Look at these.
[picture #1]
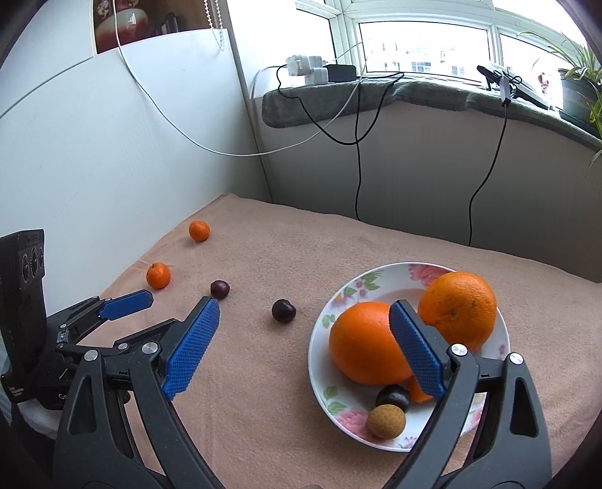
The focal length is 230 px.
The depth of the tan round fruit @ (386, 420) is 10.7 cm.
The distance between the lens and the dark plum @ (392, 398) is 12.7 cm.
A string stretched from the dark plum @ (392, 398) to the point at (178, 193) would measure 45.8 cm.
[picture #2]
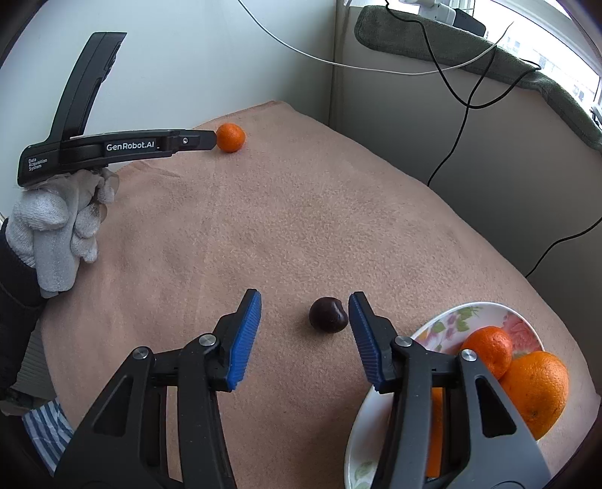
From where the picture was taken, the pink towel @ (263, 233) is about 19.2 cm away.
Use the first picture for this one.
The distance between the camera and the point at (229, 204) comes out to 45.1 cm.
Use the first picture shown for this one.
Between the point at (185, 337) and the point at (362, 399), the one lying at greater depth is the point at (362, 399).
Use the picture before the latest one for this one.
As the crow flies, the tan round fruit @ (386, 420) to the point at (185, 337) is 13.1 cm.
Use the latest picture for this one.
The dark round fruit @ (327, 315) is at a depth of 13.6 cm.
